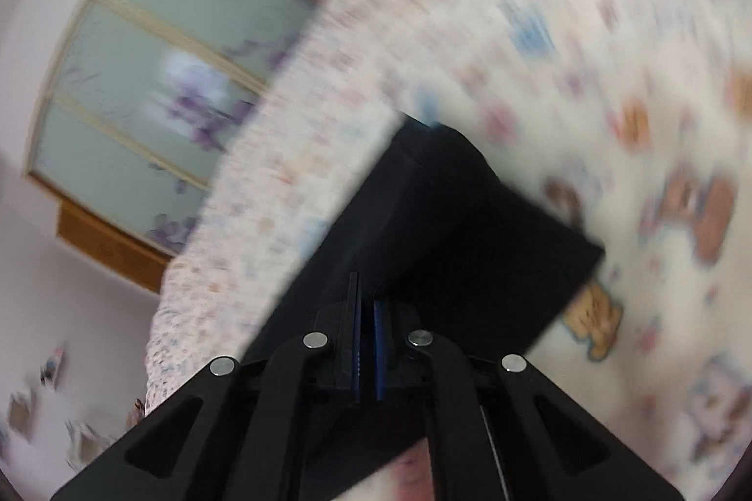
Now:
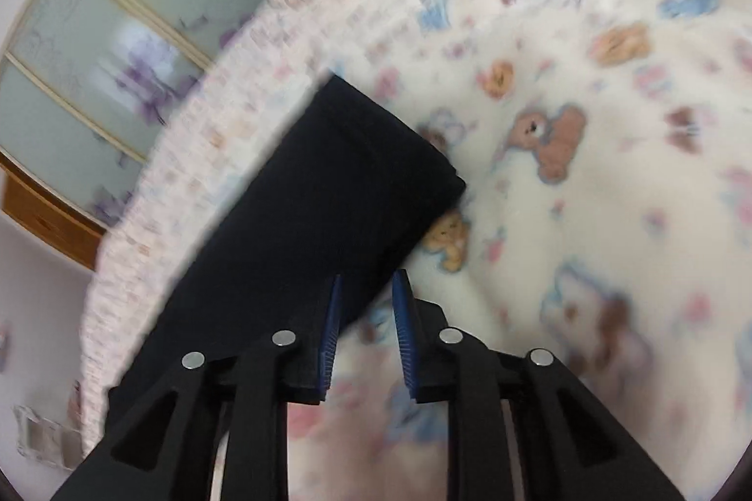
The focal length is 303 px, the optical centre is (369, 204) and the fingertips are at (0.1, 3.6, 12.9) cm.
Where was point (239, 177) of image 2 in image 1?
[319, 220]
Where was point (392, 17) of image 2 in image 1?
[477, 37]
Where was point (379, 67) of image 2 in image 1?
[482, 100]
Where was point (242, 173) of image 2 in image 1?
[322, 216]
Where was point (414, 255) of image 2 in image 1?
[556, 339]
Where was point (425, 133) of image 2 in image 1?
[555, 188]
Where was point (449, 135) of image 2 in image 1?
[585, 193]
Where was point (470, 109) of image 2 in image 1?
[604, 159]
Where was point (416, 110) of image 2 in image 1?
[542, 157]
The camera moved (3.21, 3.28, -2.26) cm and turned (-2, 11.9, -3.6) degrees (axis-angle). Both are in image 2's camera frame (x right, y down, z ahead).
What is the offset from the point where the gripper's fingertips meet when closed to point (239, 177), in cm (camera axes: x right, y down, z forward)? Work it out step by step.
Match in image 1: (319, 220)
Lens distortion: too large to triangulate
Estimated depth ≈ 30.7 cm
Right of the camera ≈ -14.2 cm
Down from the camera ≈ -3.0 cm
Offset = (right, down, depth) − fingertips = (-14.2, -3.0, 30.7) − (0.1, 3.6, 12.9) = (-14.3, -6.6, 17.8) cm
Between the fingers? no
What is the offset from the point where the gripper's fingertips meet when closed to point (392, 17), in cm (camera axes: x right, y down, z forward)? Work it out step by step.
Match in image 1: (477, 37)
Lens distortion: too large to triangulate
Estimated depth ≈ 24.2 cm
Right of the camera ≈ 2.1 cm
Down from the camera ≈ -17.4 cm
Offset = (right, down, depth) − fingertips = (2.1, -17.4, 24.2) − (0.1, 3.6, 12.9) = (2.0, -21.0, 11.3) cm
Between the fingers? no
